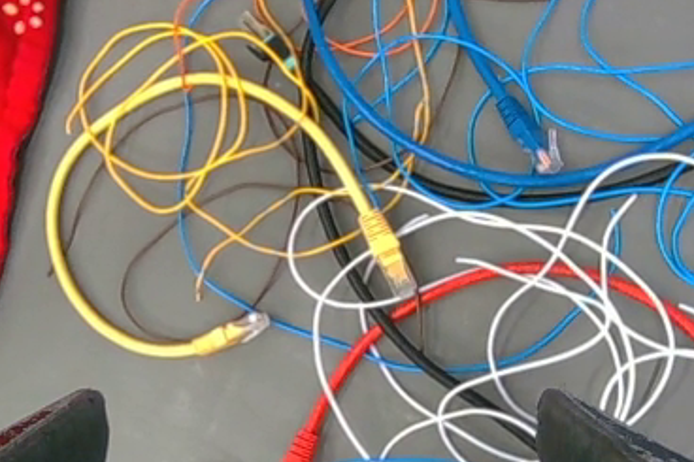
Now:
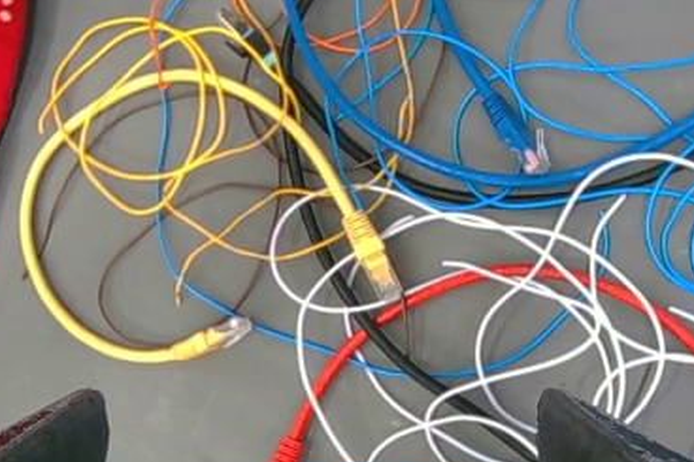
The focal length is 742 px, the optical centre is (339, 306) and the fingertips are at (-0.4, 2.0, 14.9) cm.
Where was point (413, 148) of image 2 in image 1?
[429, 148]
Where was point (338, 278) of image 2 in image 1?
[354, 274]
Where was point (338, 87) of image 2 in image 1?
[356, 90]
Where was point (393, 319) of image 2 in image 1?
[407, 315]
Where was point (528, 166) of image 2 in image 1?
[541, 166]
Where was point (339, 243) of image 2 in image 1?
[355, 240]
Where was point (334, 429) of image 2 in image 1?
[349, 422]
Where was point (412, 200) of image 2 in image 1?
[427, 199]
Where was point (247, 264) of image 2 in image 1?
[266, 261]
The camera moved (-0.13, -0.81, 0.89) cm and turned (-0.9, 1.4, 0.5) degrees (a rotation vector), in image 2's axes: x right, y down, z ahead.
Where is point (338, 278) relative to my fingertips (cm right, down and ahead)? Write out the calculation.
Same point in image 1: (354, 274)
Lens distortion: small
Without the rotation = (354, 274) rotated by (0.9, -1.4, -0.5) degrees = (336, 262)
Parallax in y = 262 - 278 = -16 px
Pixels from centre = 262 - 306 = -44 px
Depth = (focal length · move down - pixels from centre · move ahead) / parallax = (742 · (-0.81) - (-44) · 0.89) / (-16) = (-601.02 - (-39.16)) / (-16) = -561.86 / (-16) = 35.1 cm
Right of the camera = (x - centre x) · depth / focal length = (338 - 339) · 35.1 / 742 = 0.0 cm
Down from the camera = (y - centre y) · depth / focal length = (278 - 306) · 35.1 / 742 = -1.3 cm
From the fingertips = (right, down, depth) - fingertips = (0.0, -1.3, 35.1) - (-0.4, 2.0, 14.9) = (0.4, -3.3, 20.2) cm
Between the fingers? no
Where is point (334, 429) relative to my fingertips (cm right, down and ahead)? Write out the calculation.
Same point in image 1: (349, 422)
Lens distortion: small
Without the rotation = (349, 422) rotated by (0.9, -1.4, -0.5) degrees = (332, 410)
Parallax in y = 410 - 429 = -19 px
Pixels from centre = 410 - 306 = 104 px
Depth = (focal length · move down - pixels from centre · move ahead) / parallax = (742 · (-0.81) - 104 · 0.89) / (-19) = (-601.02 - 92.56) / (-19) = -693.58 / (-19) = 36.5 cm
Right of the camera = (x - centre x) · depth / focal length = (334 - 339) · 36.5 / 742 = -0.2 cm
Down from the camera = (y - centre y) · depth / focal length = (429 - 306) · 36.5 / 742 = 6.1 cm
From the fingertips = (right, down, depth) - fingertips = (-0.2, 6.1, 36.5) - (-0.4, 2.0, 14.9) = (0.2, 4.1, 21.6) cm
Between the fingers? no
